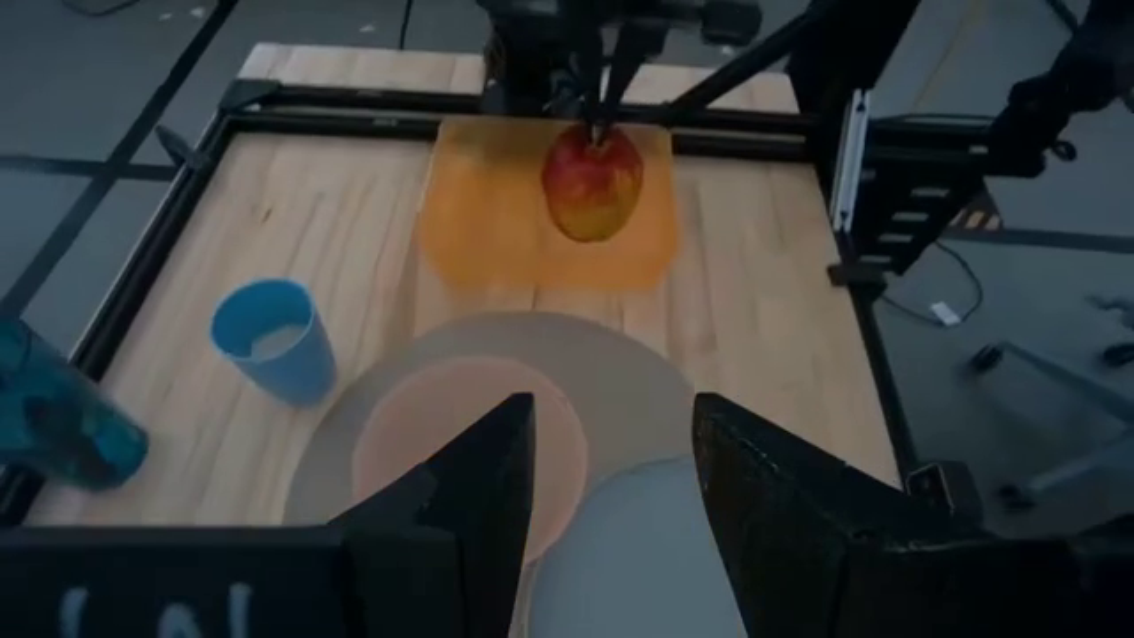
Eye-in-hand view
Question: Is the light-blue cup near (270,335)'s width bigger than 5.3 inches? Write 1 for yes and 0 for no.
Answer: 0

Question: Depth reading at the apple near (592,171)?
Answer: 17.7 inches

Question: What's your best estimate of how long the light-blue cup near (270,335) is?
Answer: 4.4 inches

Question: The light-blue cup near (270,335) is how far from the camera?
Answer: 19.3 inches

